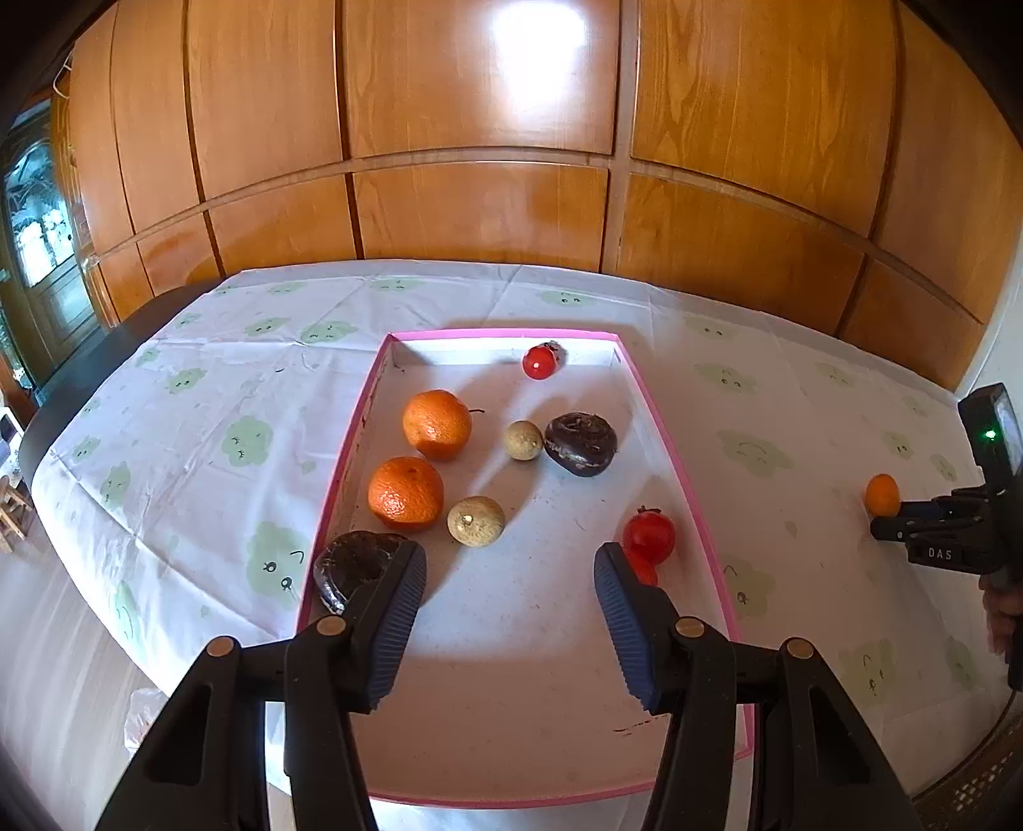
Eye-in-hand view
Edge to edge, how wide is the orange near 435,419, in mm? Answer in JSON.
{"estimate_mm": 41}
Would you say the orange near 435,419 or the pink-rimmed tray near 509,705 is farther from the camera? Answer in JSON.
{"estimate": "orange"}
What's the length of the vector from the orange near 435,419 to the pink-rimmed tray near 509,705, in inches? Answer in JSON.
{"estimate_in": 5.9}
